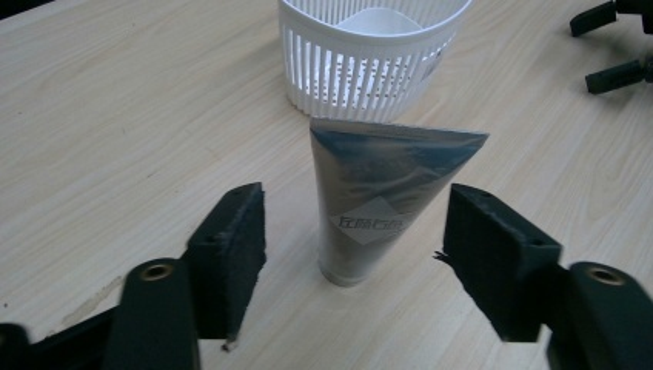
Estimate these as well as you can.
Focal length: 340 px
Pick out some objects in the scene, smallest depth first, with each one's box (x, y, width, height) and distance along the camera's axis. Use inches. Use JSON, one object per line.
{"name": "gray squeeze tube", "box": [310, 119, 178, 168], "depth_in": 5.1}
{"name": "white plastic basket", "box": [279, 0, 194, 122], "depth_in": 8.7}

